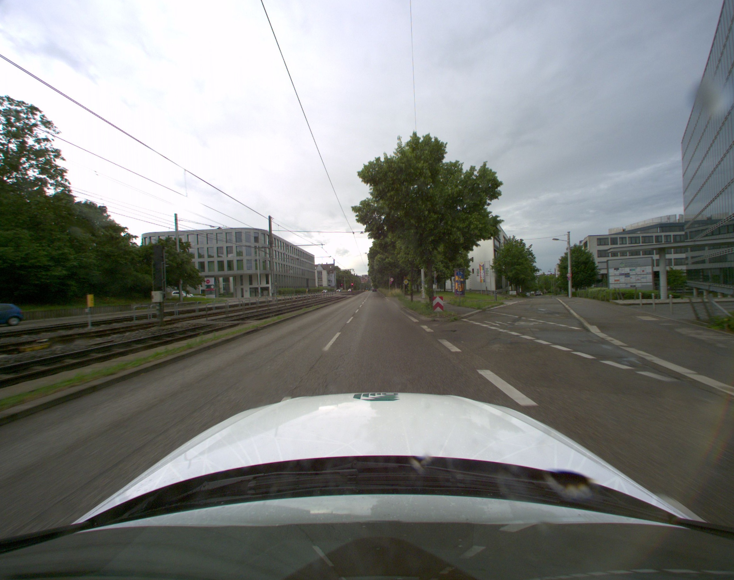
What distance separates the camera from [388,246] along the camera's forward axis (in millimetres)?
27739

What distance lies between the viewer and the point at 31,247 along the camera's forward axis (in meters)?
21.1

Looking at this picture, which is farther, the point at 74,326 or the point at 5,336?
the point at 74,326

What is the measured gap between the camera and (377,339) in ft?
27.0

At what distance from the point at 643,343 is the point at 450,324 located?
18.2 ft

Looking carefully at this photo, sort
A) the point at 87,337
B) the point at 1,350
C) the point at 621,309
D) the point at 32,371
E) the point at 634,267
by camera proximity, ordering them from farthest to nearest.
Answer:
the point at 634,267 > the point at 621,309 > the point at 87,337 > the point at 1,350 > the point at 32,371

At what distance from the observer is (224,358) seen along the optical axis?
626 centimetres

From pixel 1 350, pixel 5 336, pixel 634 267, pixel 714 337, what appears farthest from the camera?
pixel 634 267

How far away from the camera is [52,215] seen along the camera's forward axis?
24736 millimetres

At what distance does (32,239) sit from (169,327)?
26504mm

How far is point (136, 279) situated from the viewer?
29423 millimetres

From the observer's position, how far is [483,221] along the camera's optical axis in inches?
581

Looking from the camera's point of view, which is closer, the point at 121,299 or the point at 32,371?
the point at 32,371

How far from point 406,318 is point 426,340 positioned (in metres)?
5.97

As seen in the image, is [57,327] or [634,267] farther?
[634,267]

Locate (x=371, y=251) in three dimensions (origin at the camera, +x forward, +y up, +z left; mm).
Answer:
(52198, 6915, 188)

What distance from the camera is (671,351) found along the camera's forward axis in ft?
20.8

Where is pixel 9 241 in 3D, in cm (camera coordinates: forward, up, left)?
(2037, 345, 2693)

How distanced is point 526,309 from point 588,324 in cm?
907

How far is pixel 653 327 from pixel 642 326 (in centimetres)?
26

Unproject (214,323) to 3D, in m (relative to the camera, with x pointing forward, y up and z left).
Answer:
(13.93, -1.77, 7.99)

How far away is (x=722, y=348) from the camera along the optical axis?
6.13 meters

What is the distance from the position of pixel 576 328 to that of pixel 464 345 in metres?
5.85
